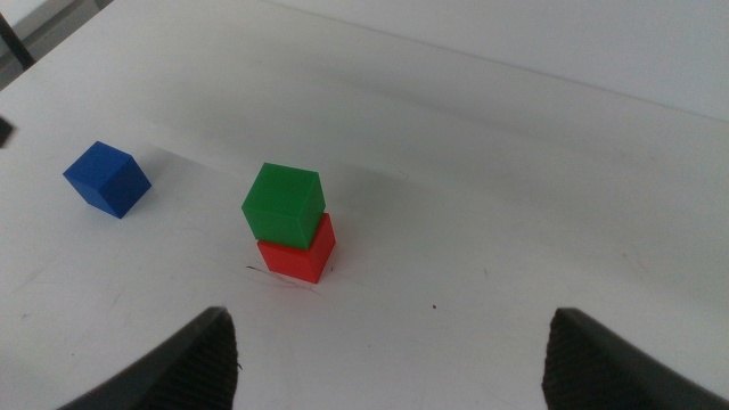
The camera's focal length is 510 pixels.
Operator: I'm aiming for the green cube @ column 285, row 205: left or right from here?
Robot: left
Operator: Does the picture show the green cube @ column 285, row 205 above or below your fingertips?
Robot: Above.
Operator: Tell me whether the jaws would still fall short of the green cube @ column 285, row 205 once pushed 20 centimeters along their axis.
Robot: Yes.
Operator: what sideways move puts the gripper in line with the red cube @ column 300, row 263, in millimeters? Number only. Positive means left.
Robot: 63
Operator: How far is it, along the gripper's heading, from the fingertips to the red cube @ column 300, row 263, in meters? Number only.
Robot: 0.311
